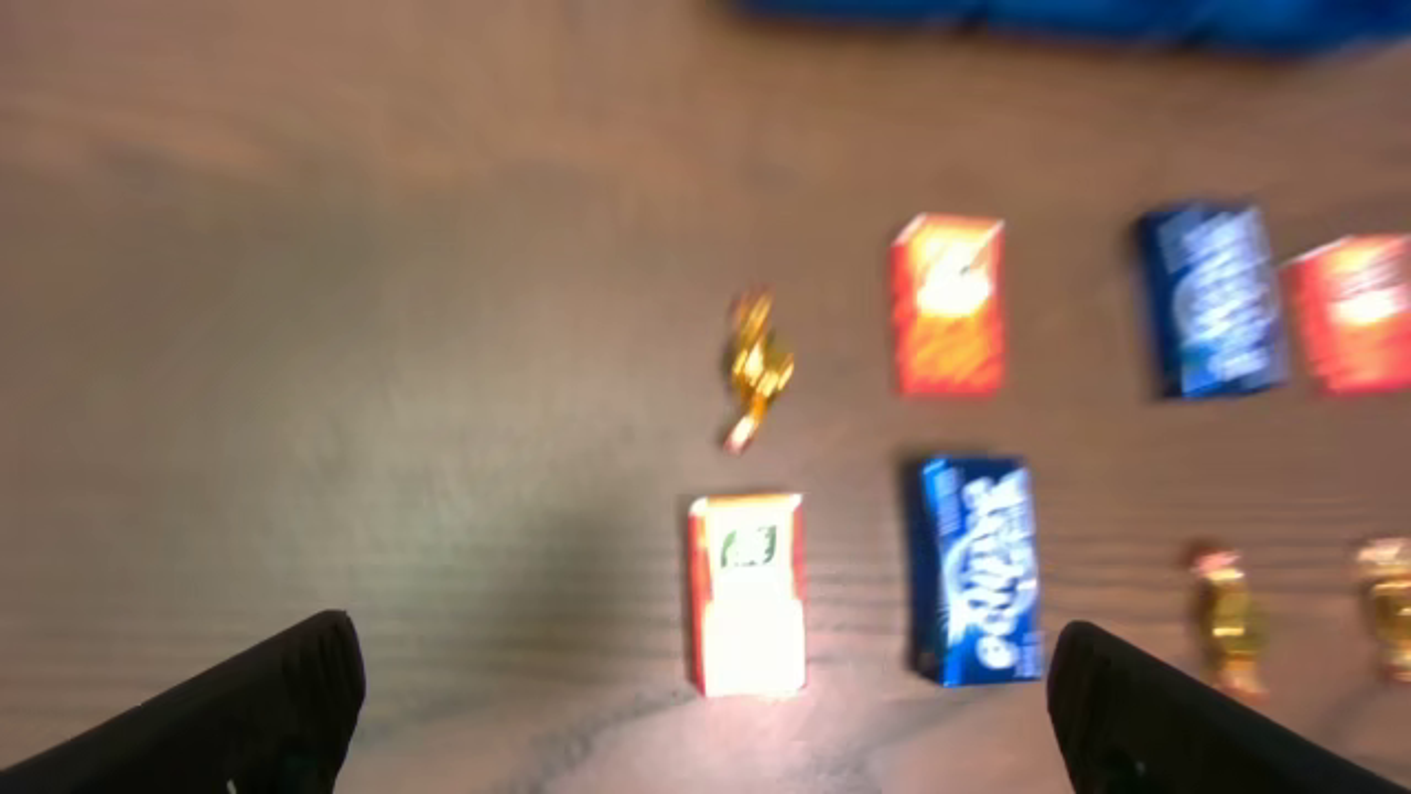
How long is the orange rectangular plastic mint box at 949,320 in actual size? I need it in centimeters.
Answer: 7.3cm
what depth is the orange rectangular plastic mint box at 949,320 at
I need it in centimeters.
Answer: 27.7cm
